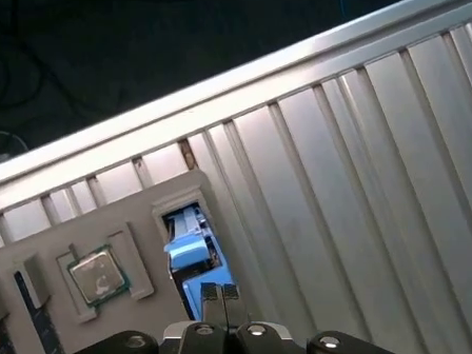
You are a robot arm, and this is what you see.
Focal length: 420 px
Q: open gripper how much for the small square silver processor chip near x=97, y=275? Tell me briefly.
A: About 3.3 centimeters.
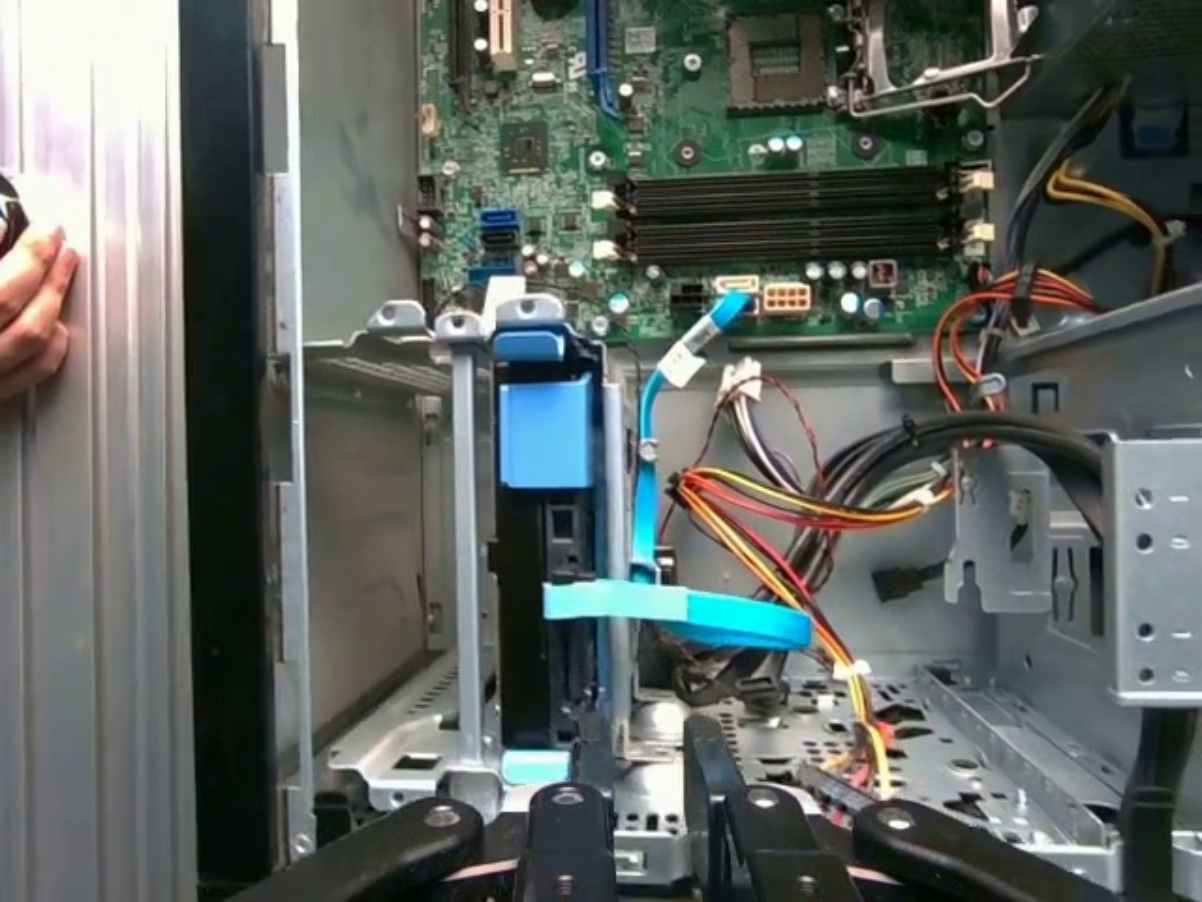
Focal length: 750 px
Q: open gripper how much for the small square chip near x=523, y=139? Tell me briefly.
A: About 2.1 centimeters.
